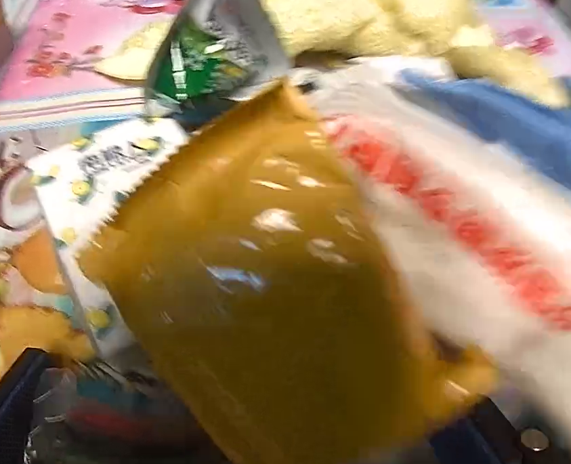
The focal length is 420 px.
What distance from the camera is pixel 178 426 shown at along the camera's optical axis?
0.341 feet

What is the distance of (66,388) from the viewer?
10.2cm

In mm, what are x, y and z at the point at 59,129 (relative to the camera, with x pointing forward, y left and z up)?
(153, 94, 43)

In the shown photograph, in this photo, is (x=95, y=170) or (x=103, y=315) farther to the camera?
(x=95, y=170)

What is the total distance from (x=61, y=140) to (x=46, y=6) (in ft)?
0.448

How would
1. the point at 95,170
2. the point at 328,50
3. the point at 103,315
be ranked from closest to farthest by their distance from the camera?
the point at 103,315, the point at 95,170, the point at 328,50

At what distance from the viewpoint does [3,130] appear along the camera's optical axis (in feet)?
0.485

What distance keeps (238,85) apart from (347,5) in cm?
8.0

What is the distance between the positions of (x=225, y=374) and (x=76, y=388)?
61 millimetres

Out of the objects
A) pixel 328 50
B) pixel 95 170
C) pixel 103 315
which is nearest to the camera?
pixel 103 315

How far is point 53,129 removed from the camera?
15.2cm

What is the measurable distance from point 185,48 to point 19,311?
0.100 m

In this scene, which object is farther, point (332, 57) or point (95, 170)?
point (332, 57)

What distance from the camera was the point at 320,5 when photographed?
0.563ft

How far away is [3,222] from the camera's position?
12.5cm

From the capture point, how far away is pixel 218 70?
0.435 ft

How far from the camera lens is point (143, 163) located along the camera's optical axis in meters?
0.119

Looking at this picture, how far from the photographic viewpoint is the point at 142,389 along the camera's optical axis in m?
0.107

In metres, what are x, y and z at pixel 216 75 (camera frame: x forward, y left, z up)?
(0.133, 0.022, 0.053)

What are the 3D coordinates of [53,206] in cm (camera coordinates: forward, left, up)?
(10.6, 6.6, 0.7)

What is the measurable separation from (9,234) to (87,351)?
0.054 meters

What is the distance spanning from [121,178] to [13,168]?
65mm

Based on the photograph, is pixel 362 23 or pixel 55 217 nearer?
pixel 55 217
